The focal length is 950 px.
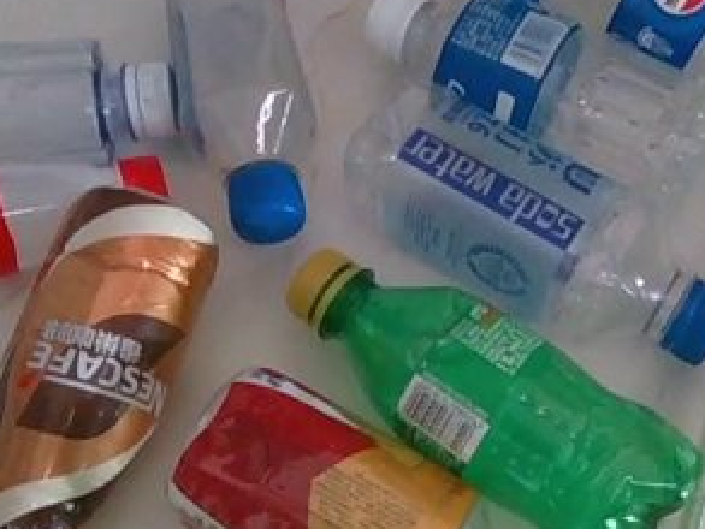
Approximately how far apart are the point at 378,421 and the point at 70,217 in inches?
5.40

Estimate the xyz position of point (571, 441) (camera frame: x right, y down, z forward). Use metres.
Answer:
(0.073, 0.059, 0.308)

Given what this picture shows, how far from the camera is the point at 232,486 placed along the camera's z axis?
0.996 feet

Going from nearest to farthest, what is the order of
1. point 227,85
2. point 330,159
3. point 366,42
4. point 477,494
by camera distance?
point 477,494
point 227,85
point 330,159
point 366,42

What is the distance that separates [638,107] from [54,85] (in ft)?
0.773

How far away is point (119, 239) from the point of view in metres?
0.343

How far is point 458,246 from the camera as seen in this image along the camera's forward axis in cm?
36.8

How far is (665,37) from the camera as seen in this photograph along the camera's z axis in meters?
0.417

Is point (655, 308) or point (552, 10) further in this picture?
point (552, 10)

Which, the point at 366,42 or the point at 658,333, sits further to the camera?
the point at 366,42

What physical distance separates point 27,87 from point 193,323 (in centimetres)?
12.0

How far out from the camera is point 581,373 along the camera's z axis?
1.066ft

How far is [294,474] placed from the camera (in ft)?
0.990

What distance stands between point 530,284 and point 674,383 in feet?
0.253

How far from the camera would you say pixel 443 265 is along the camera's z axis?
0.384m

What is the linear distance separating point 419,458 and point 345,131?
0.588 ft

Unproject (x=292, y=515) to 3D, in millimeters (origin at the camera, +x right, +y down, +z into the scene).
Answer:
(-18, 78, 298)

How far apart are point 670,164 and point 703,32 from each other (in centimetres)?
7.5

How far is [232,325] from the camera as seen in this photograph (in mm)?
392

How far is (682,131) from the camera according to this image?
0.374 meters

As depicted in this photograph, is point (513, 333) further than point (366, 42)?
No

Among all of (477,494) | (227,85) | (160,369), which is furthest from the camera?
(227,85)

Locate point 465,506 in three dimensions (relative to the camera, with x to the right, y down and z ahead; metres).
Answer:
(0.037, 0.078, 0.302)
